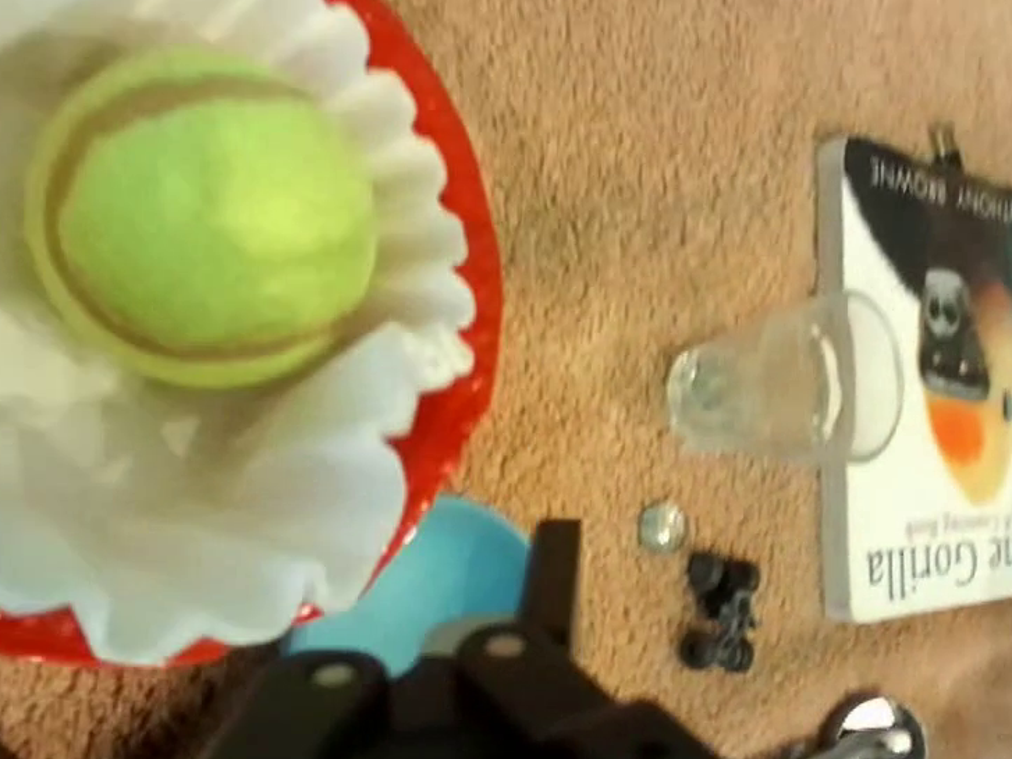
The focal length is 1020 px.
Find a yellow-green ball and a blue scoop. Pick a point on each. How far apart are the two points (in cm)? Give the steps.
Yellow-green ball: pixel (203, 230), depth ~ 17.7 cm
Blue scoop: pixel (451, 578), depth ~ 26.7 cm
Offset across the image ~ 7.7 cm
Depth offset = 26.7 - 17.7 = 9.0 cm
Distance = sqrt(offset across the image**2 + depth offset**2) = sqrt(7.7**2 + 9.0**2) = 11.8 cm
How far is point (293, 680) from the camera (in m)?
0.11
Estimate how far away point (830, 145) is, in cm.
38.9
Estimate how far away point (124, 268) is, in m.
0.18
